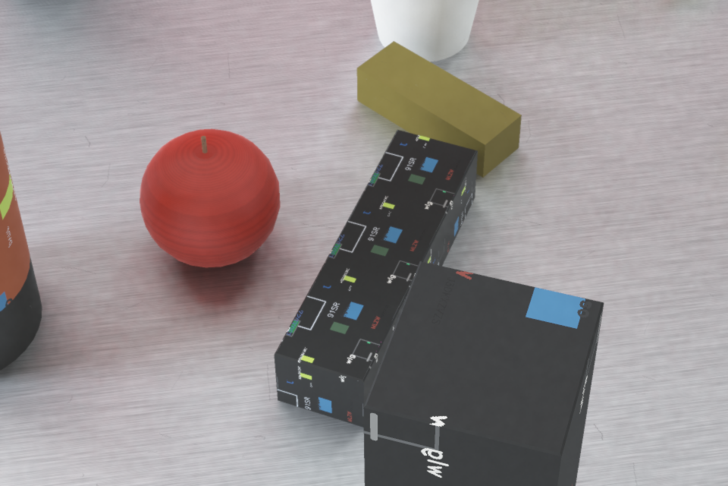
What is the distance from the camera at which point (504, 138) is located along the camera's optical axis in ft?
2.997

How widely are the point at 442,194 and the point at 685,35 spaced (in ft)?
0.782

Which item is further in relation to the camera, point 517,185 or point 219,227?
point 517,185

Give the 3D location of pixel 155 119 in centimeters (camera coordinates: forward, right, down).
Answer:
(95.3, -12.4, -7.3)

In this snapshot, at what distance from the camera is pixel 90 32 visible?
1008mm

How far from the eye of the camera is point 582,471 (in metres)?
0.781

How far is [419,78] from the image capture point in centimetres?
93.7

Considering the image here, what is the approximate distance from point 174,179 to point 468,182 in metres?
0.162

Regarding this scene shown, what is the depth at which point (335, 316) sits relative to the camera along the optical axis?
79.9 centimetres

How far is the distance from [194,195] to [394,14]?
0.203 m

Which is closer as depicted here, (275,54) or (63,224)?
(63,224)

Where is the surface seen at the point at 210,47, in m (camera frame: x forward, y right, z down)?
(0.997, -0.095, -0.121)

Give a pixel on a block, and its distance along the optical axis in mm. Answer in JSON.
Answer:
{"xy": [437, 105], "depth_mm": 921}

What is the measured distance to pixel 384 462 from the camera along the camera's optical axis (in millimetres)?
566

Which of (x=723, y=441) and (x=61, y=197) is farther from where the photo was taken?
(x=61, y=197)

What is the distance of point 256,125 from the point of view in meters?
0.949

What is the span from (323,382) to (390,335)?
0.137 feet

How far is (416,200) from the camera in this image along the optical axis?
2.798ft
